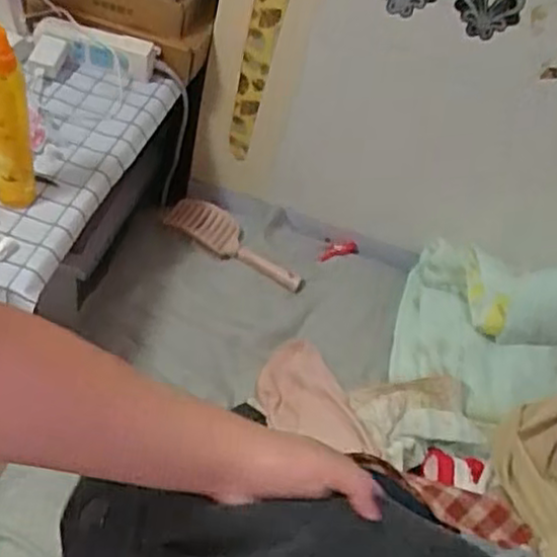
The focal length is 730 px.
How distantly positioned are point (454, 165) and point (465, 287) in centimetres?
18.1

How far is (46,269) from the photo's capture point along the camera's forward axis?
0.765m

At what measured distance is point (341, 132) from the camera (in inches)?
43.33

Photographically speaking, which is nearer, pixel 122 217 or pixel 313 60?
pixel 313 60

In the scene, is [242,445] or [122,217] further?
[122,217]

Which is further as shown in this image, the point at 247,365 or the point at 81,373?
the point at 247,365

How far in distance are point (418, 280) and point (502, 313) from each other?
136mm

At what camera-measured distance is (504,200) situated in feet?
3.597

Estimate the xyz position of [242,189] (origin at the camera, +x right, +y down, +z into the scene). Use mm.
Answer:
(-59, -146, 1185)

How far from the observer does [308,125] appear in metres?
1.100

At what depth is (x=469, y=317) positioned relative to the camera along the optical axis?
1083 mm

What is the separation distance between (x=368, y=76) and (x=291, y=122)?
0.143 meters

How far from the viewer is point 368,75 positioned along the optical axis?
3.324 ft

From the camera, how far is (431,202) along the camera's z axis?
1.132 m

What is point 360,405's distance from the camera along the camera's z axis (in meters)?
0.992

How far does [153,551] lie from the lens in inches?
17.74

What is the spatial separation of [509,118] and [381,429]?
458 millimetres

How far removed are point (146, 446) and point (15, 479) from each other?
493 mm

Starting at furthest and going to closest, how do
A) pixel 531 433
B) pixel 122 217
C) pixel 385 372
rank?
pixel 122 217 > pixel 385 372 > pixel 531 433

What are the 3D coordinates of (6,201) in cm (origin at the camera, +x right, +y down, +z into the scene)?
(-30.7, -8.7, 80.1)

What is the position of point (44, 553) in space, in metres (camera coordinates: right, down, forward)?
(-0.267, 0.312, 0.825)

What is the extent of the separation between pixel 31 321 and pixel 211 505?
15.9 cm

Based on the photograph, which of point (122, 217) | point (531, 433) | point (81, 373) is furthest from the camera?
point (122, 217)
